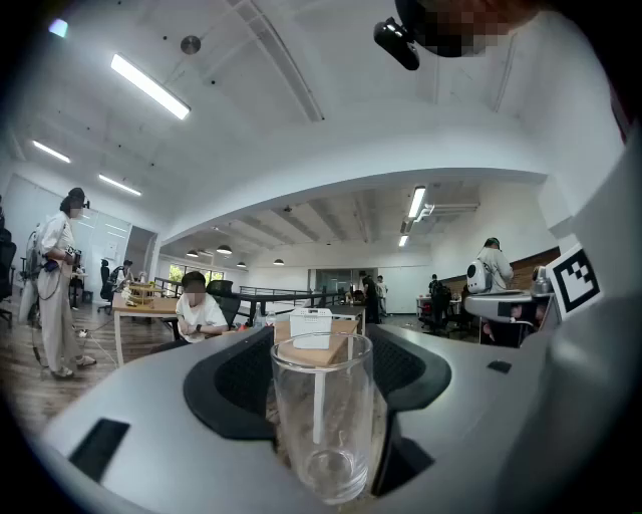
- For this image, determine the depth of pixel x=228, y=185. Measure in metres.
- 2.33 meters
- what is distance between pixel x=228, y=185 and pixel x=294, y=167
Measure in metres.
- 1.46 meters
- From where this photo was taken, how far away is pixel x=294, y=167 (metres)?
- 1.73 meters
